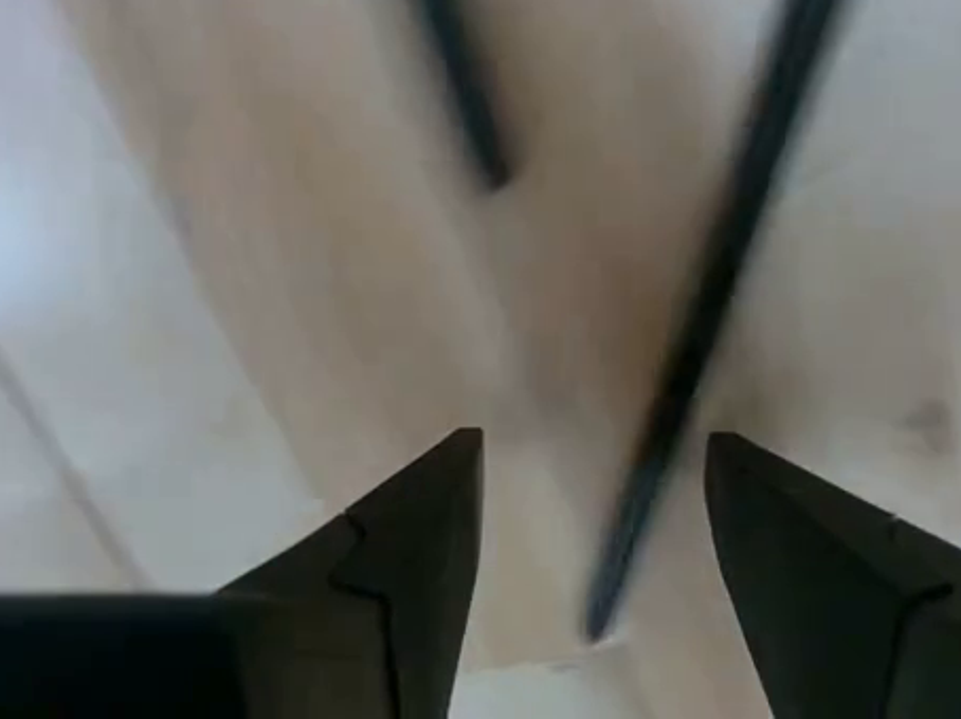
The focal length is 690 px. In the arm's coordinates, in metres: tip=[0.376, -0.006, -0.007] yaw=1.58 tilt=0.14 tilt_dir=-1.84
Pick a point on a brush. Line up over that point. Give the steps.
Brush: pixel (703, 320)
Going straight down, the gripper lands at: (599, 445)
Gap right in the picture ≈ 0.015 m
Gap up in the picture ≈ 0.022 m
Picture right, in the arm's axes = (cos(yaw), sin(yaw)) = (cos(1.58), sin(1.58)) = (-0.009, 1.000)
Picture up, in the arm's axes = (-sin(yaw), cos(yaw)) = (-1.000, -0.009)
Move = gap right * picture right + gap up * picture up = 0.015 * (-0.009, 1.000) + 0.022 * (-1.000, -0.009) = (-0.022, 0.015) m
Goal = tip + move = (0.376, -0.006) + (-0.022, 0.015) = (0.354, 0.009) m
Distance to move = sqrt((-0.022)^2 + 0.015^2) = 0.027 m
Lined up before moving (within 0.02 m)? 0.027 >= 0.02, so no
